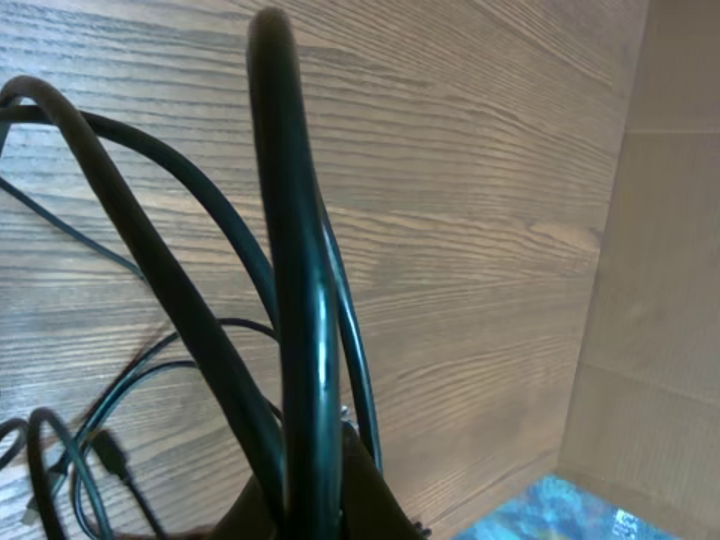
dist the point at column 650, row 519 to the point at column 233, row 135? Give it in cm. 85.1 cm
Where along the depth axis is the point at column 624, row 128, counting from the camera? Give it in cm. 79.9 cm
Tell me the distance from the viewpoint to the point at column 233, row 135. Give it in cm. 32.3 cm
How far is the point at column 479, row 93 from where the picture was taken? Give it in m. 0.510 m
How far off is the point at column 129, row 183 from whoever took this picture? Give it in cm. 28.1 cm
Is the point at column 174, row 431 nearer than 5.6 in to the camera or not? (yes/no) No
